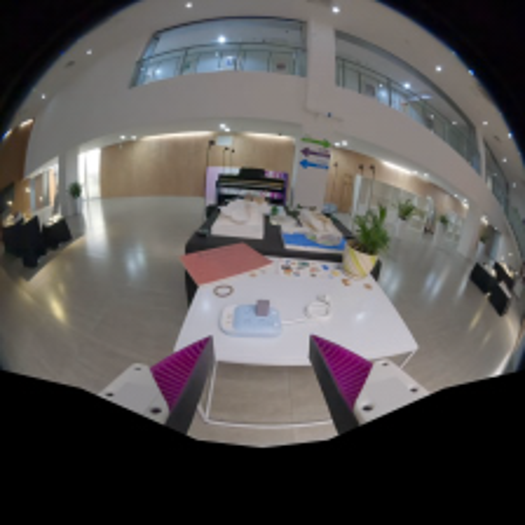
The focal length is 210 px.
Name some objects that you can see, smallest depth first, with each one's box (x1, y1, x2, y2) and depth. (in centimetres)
1. light blue power strip: [220, 305, 281, 338]; 59.3 cm
2. green potted plant: [342, 206, 389, 279]; 86.0 cm
3. red mat: [180, 244, 272, 286]; 92.4 cm
4. green potted plant: [396, 199, 417, 237]; 421.1 cm

